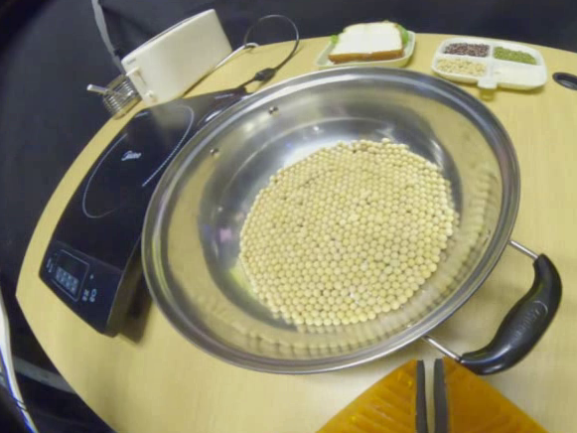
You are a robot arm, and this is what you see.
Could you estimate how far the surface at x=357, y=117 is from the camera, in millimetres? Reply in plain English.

The distance from the camera to the surface at x=357, y=117 is 279 mm.

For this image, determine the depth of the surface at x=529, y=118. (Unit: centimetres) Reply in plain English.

The surface at x=529, y=118 appears at a camera distance of 26.9 cm.

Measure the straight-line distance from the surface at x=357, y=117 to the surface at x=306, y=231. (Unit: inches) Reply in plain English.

The Euclidean distance from the surface at x=357, y=117 to the surface at x=306, y=231 measures 5.0 in.

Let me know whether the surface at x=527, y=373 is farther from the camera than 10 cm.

yes

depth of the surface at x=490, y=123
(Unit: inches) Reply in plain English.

From the lens, the surface at x=490, y=123 is about 6.8 in away.

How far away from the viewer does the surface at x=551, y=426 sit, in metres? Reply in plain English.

The surface at x=551, y=426 lies at roughly 0.107 m from the camera.

